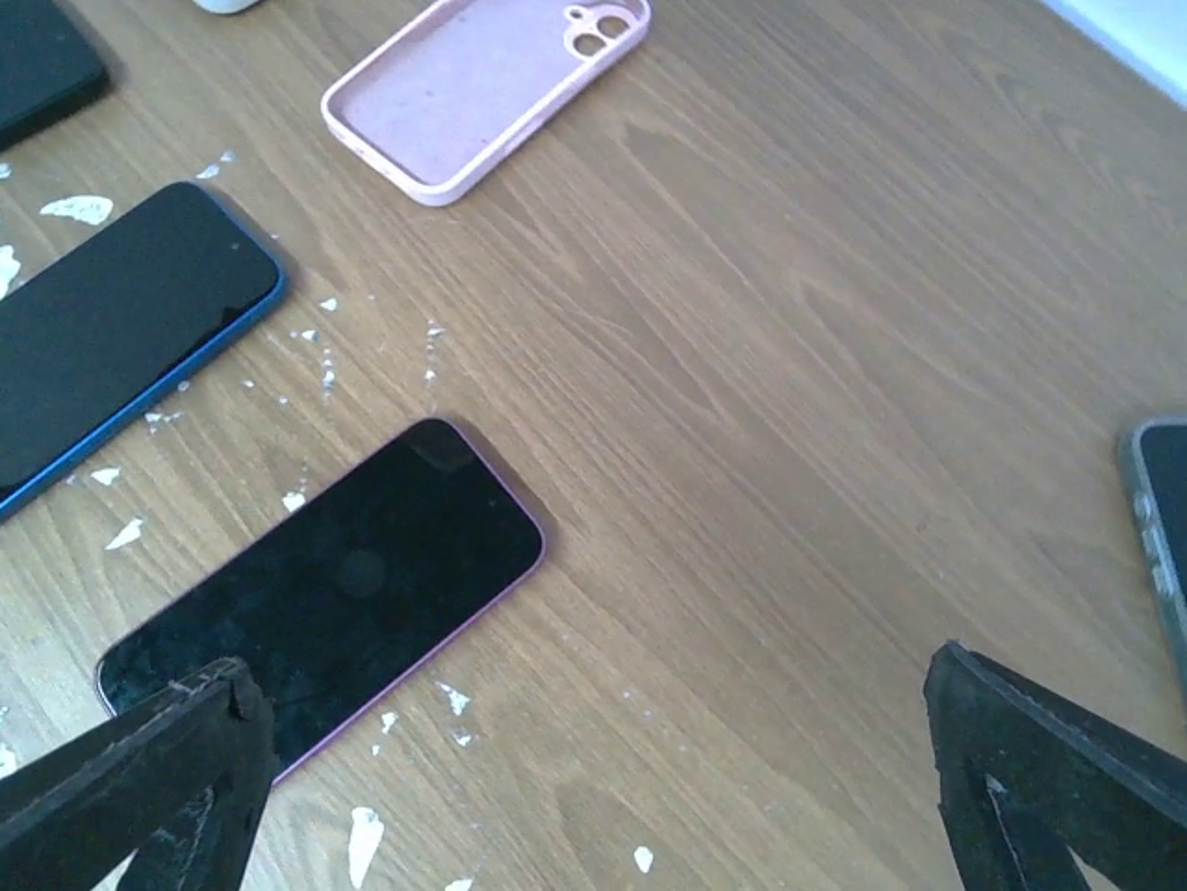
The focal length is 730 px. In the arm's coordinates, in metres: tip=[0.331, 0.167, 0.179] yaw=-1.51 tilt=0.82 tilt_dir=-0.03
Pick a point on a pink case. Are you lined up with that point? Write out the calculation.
Pink case: at (475, 73)
Going straight down, the gripper lands at: (555, 709)
Gap right in the picture ≈ -0.039 m
Gap up in the picture ≈ 0.273 m
Picture right, in the arm's axes = (cos(yaw), sin(yaw)) = (cos(-1.51), sin(-1.51)) = (0.061, -0.998)
Picture up, in the arm's axes = (-sin(yaw), cos(yaw)) = (0.998, 0.061)
Move = gap right * picture right + gap up * picture up = -0.039 * (0.061, -0.998) + 0.273 * (0.998, 0.061) = (0.270, 0.056) m
Target = tip + move = (0.331, 0.167) + (0.270, 0.056) = (0.601, 0.223) m
Distance to move = sqrt(0.270^2 + 0.056^2) = 0.276 m
Lined up (within 0.02 m)? 0.276 >= 0.02, so no
